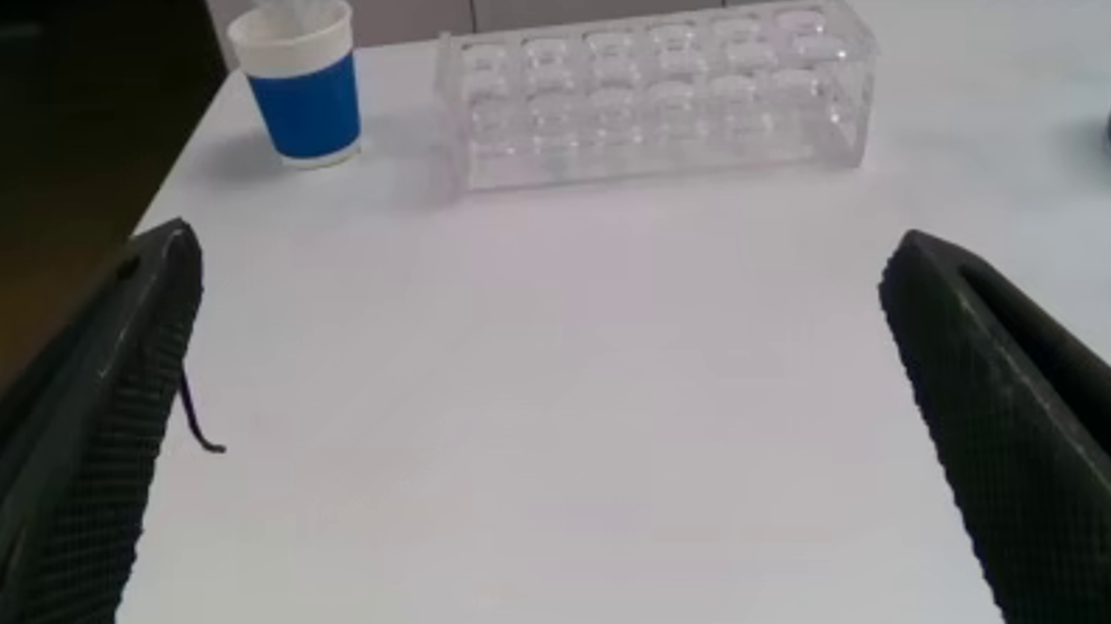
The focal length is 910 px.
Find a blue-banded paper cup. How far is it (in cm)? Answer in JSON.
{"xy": [300, 68], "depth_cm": 54.7}
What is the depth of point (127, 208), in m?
2.16
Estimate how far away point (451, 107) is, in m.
0.51
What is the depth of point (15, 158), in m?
2.45
